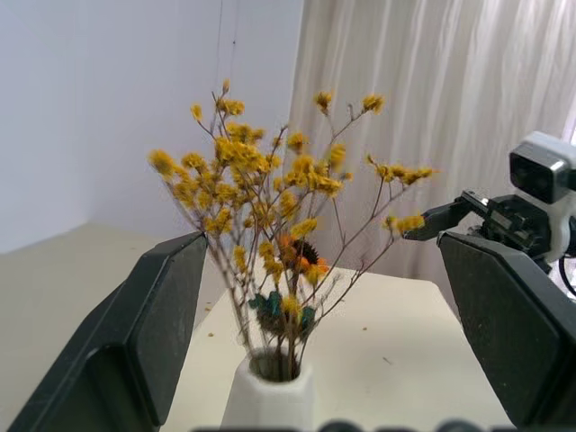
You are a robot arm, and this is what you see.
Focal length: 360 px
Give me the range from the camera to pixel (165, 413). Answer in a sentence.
I'd estimate 7.2cm.
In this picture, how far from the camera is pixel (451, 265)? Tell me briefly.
Depth: 9.9cm.
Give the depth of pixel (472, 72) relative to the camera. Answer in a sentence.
The camera is 148.5cm from pixel (472, 72).
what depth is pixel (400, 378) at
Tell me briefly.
43.4cm.
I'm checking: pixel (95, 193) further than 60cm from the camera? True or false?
true
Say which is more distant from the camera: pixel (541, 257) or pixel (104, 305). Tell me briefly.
Pixel (541, 257), I'd say.
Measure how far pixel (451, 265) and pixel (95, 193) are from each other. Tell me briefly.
About 89.3cm apart.
